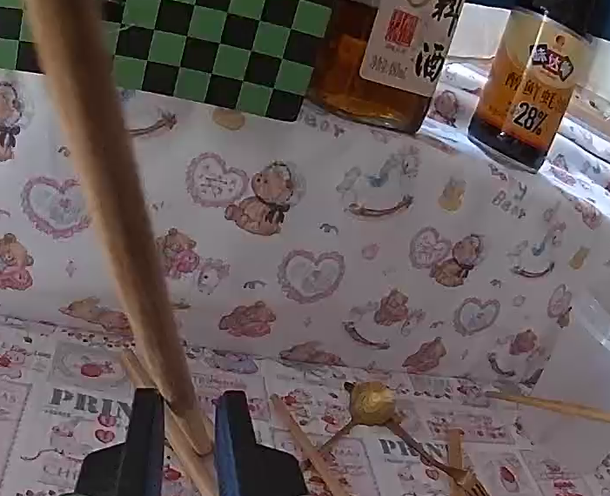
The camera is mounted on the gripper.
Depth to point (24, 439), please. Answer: Maybe 19.8 centimetres.
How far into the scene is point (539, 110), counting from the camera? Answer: Somewhere near 32.5 centimetres.
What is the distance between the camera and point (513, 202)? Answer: It's roughly 30.7 centimetres from the lens.
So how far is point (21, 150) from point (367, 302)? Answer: Approximately 20.4 centimetres.
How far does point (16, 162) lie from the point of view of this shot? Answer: Somewhere near 21.7 centimetres.
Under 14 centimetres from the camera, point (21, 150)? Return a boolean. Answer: false
